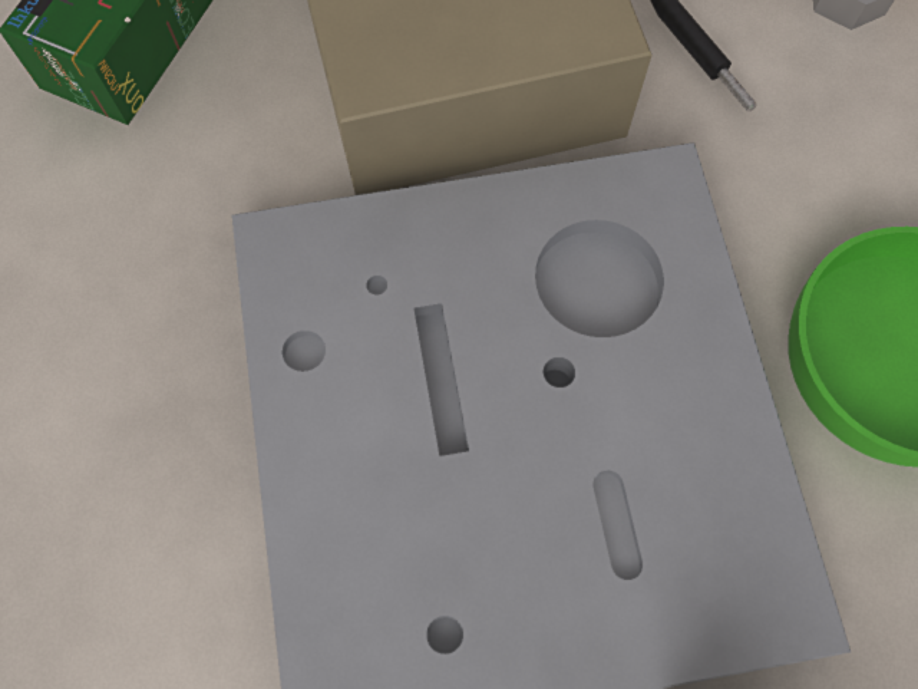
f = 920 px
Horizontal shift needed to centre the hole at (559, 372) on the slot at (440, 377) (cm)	3.5
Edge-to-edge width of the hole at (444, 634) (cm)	1.0
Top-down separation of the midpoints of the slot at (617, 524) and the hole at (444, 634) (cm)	5.6
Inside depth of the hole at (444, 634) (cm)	0.7
